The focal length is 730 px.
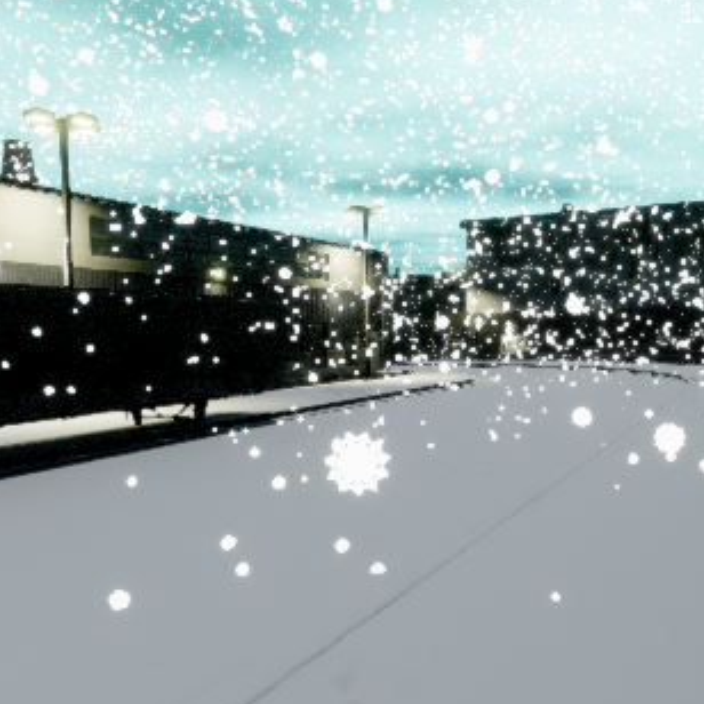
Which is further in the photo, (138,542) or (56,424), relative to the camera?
(56,424)

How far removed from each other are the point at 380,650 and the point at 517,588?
70.1 inches

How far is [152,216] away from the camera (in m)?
31.7

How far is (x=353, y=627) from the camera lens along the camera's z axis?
6.19m

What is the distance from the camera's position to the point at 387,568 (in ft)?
28.2

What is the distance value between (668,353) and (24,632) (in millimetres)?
72842

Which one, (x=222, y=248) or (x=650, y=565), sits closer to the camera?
(x=650, y=565)

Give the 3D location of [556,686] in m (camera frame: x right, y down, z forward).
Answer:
(1.44, 2.33, 4.93)

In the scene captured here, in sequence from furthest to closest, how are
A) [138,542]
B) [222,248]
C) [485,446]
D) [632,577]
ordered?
[222,248], [485,446], [138,542], [632,577]

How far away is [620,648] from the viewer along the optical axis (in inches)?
214

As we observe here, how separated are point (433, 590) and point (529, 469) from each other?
305 inches

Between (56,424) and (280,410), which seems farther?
(280,410)

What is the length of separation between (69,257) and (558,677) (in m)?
24.1

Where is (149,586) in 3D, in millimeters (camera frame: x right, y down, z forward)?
(-2162, 2605, 8534)

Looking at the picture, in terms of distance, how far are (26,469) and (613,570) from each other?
1333cm

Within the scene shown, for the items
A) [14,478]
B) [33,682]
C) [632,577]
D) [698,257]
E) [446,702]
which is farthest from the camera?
[698,257]

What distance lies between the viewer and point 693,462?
12.7 meters

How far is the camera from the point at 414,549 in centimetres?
927

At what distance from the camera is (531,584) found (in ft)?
22.9

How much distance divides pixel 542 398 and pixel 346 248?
18977 millimetres

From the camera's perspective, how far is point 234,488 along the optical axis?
45.3ft

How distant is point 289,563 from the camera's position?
9038 mm

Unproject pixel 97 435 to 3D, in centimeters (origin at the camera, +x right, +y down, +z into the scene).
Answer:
(-641, 218, 2017)
